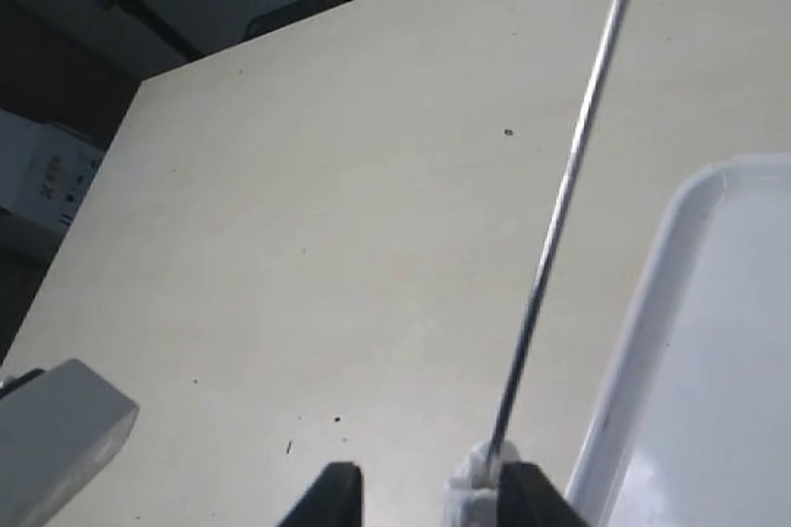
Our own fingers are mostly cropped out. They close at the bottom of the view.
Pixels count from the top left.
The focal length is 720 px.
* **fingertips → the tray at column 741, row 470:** 8.1 in
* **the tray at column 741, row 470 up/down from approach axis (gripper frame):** down by 3.2 in
